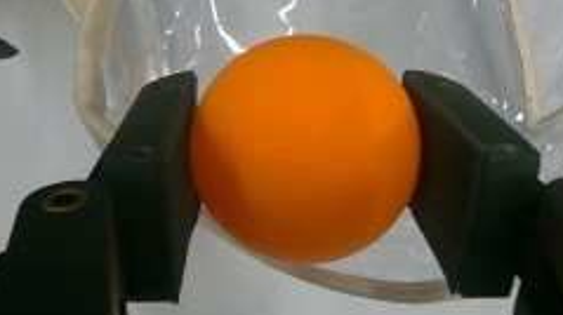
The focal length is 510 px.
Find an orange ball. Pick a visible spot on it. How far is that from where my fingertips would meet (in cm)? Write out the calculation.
Where the fingertips would meet: pixel (303, 163), depth ≈ 11.2 cm
Orange ball: pixel (302, 130), depth ≈ 9.0 cm
Ahead = object depth − fingertip depth = 9.0 − 11.2 = -2.2 cm
Right of the fingertips ≈ -0.2 cm
Down from the fingertips ≈ -0.7 cm
Straight-line distance = √(ahead² + right² + down²) = √((-2.2)² + (-0.2)² + (-0.7)²) = 2.3 cm
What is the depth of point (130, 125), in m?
0.089
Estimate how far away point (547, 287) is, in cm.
7.2
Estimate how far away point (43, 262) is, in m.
0.063
